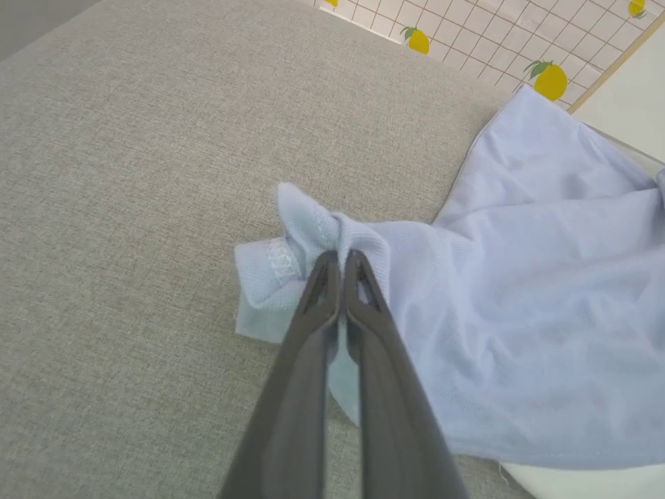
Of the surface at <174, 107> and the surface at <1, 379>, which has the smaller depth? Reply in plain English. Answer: The nearer one is the surface at <1, 379>.
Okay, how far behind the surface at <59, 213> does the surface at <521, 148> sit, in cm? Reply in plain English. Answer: About 11.4 centimeters.
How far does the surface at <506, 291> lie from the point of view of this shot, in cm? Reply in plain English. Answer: 20.1 centimeters from the camera.
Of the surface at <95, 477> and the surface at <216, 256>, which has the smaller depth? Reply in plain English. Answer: The surface at <95, 477> is nearer the lens.
